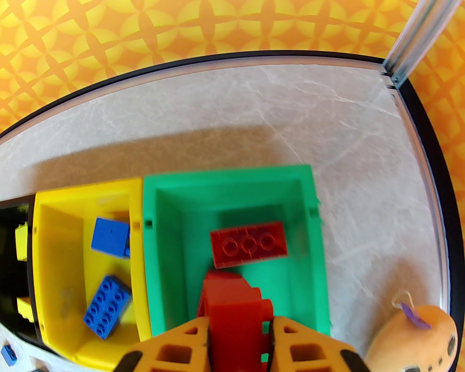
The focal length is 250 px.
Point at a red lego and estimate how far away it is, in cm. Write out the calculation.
Pixel: (244, 244)
Edge pixels: (212, 250), (284, 238)
Apparent span = sqrt((284 - 212)^2 + (250 - 238)^2) = 73 px
Actual span ≈ 6.3 cm
Distance from the camera = focal length * actual span / apparent span = 250 * 6.3 / 73 = 21.6 cm
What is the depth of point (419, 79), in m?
0.272
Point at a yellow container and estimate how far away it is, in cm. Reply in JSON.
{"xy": [70, 271], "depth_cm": 19.7}
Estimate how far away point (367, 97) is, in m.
0.272
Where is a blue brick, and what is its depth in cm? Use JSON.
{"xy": [110, 302], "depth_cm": 19.6}
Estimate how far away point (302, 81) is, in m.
0.277
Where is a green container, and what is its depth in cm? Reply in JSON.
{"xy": [184, 206], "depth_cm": 21.4}
